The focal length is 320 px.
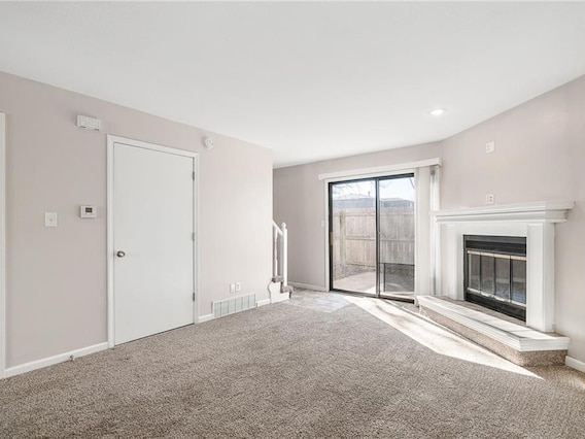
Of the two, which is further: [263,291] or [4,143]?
[263,291]

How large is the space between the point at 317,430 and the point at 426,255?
3518 millimetres

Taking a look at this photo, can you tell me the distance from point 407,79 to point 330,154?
2.76m

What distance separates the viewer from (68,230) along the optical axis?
2814mm

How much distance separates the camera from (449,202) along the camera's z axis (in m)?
4.57

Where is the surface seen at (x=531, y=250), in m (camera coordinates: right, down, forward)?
(2.18, 0.29, 3.04)

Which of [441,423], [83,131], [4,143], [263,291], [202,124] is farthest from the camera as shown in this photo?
[263,291]

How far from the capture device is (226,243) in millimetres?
4347

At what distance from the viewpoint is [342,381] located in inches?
97.3

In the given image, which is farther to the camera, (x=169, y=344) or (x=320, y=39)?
(x=169, y=344)

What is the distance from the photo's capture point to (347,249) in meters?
5.91

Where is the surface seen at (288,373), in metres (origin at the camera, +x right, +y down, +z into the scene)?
(-0.03, 1.24, 2.60)

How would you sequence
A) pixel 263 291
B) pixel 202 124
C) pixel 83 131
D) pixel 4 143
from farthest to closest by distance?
pixel 263 291 → pixel 202 124 → pixel 83 131 → pixel 4 143

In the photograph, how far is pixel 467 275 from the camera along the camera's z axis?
13.9 ft

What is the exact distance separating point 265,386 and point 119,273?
188cm

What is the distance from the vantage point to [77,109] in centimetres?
289

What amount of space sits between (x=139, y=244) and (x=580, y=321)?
4066 mm

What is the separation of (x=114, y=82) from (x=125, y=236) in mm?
1459

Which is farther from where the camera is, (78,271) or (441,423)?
(78,271)

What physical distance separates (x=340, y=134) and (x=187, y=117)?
196cm

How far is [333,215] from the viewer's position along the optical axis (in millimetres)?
6003

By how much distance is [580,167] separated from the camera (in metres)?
2.76

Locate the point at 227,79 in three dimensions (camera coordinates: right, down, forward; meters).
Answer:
(-0.55, -1.17, 2.69)
